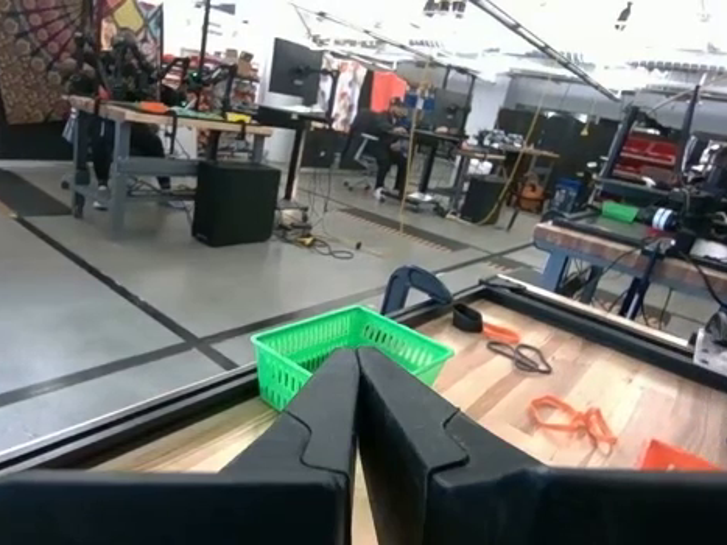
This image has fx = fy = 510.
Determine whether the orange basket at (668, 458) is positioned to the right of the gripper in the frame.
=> yes
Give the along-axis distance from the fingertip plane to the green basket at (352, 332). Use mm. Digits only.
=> 360
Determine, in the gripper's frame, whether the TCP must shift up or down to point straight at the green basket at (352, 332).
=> down
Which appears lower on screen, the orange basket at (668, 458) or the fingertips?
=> the orange basket at (668, 458)
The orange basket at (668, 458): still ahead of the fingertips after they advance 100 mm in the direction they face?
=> yes
